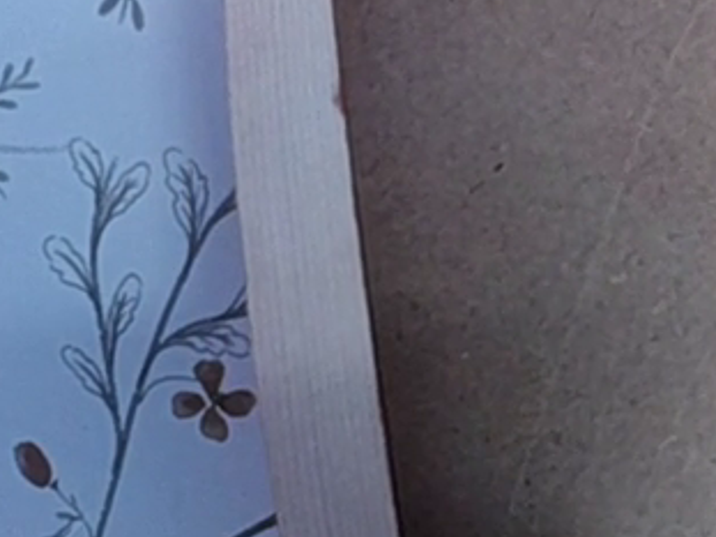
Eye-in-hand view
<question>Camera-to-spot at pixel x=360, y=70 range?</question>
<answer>11.9 cm.</answer>
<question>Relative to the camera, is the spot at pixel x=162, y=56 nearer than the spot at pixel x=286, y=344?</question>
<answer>No.</answer>
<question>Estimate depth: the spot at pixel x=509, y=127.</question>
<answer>11.6 cm.</answer>
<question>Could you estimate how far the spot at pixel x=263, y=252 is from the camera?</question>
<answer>10.4 cm.</answer>
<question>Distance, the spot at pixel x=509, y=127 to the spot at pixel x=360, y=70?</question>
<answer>2.5 cm.</answer>
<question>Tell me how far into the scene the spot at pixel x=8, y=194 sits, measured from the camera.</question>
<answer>12.4 cm.</answer>
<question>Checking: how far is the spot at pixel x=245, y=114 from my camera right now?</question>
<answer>10.6 cm.</answer>
